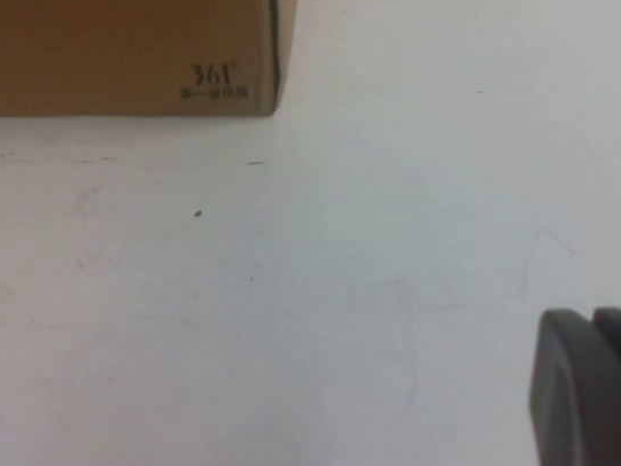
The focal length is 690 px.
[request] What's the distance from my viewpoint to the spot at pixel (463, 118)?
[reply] 15.6 in
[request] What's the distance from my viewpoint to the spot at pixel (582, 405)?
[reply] 3.4 in
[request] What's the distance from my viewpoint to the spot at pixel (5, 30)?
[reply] 14.5 in
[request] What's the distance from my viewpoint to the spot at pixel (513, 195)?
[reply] 13.6 in
